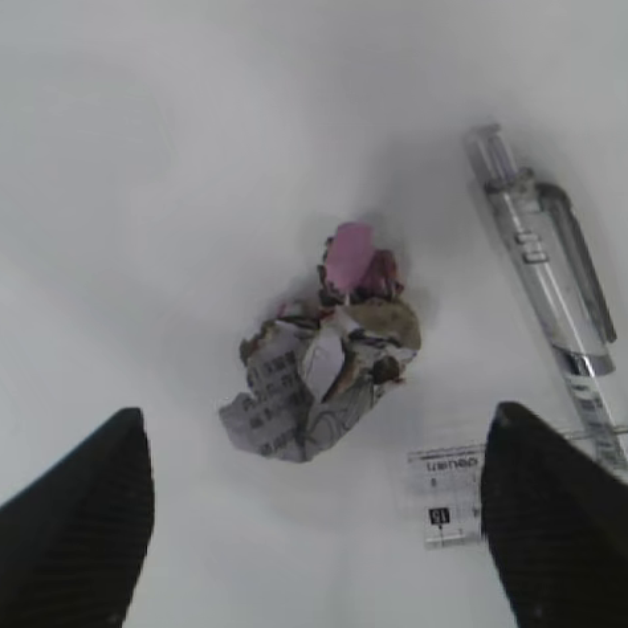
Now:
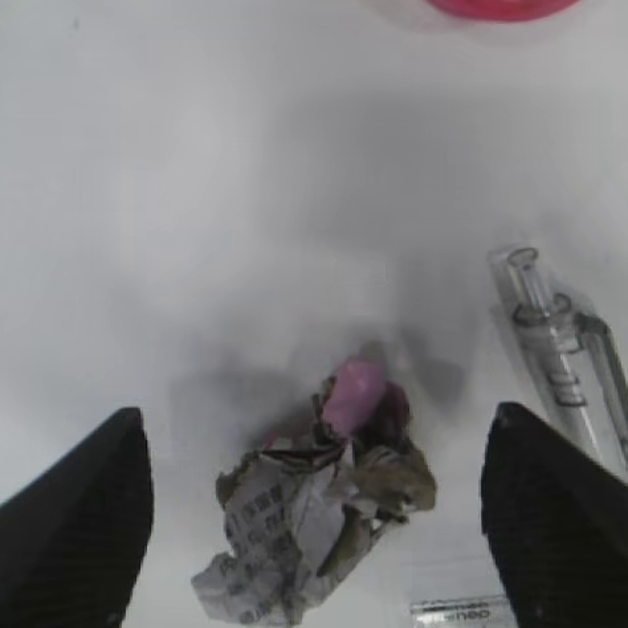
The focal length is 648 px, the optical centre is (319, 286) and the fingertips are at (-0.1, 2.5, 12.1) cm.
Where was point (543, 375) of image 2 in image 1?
[512, 237]
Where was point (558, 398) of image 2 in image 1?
[525, 256]
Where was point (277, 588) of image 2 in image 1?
[291, 431]
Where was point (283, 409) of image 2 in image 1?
[294, 285]
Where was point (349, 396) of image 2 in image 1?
[344, 253]
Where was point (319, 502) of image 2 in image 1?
[324, 349]
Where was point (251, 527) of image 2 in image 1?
[269, 381]
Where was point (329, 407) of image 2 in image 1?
[328, 264]
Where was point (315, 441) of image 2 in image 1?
[321, 304]
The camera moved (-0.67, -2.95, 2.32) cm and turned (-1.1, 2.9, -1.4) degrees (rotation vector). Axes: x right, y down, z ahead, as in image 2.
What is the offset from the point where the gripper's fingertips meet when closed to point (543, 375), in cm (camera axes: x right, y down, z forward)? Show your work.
Match in image 1: (512, 237)
Lens distortion: small
Without the rotation = (512, 237) rotated by (1.1, -2.9, 1.4) degrees = (478, 230)
Disparity in y = 230 - 375 = -145 px
Pixels from centre = 230 - 286 = -56 px
Depth = (focal length × move down - pixels from centre × move ahead) / disparity = (648 × (-2.95) - (-56) × 2.32) / (-145) = (-1911.6 - (-129.92)) / (-145) = -1781.68 / (-145) = 12.3 cm
Right of the camera = (x - centre x) × depth / focal length = (543 - 319) × 12.3 / 648 = 4.3 cm
Down from the camera = (y - centre y) × depth / focal length = (375 - 286) × 12.3 / 648 = 1.7 cm
From the fingertips = (right, down, depth) - fingertips = (4.3, 1.7, 12.3) - (-0.1, 2.5, 12.1) = (4.4, -0.8, 0.2) cm
Would closing now pinch that exact spot? maybe
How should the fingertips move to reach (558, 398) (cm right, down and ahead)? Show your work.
Match in image 1: (525, 256)
Lens distortion: small
Without the rotation = (525, 256) rotated by (1.1, -2.9, 1.4) degrees = (490, 249)
Disparity in y = 249 - 398 = -149 px
Pixels from centre = 249 - 286 = -37 px
Depth = (focal length × move down - pixels from centre × move ahead) / disparity = (648 × (-2.95) - (-37) × 2.32) / (-149) = (-1911.6 - (-85.84)) / (-149) = -1825.76 / (-149) = 12.3 cm
Right of the camera = (x - centre x) × depth / focal length = (558 - 319) × 12.3 / 648 = 4.5 cm
Down from the camera = (y - centre y) × depth / focal length = (398 - 286) × 12.3 / 648 = 2.1 cm
From the fingertips = (right, down, depth) - fingertips = (4.5, 2.1, 12.3) - (-0.1, 2.5, 12.1) = (4.6, -0.4, 0.2) cm
Would closing now pinch that exact spot? maybe
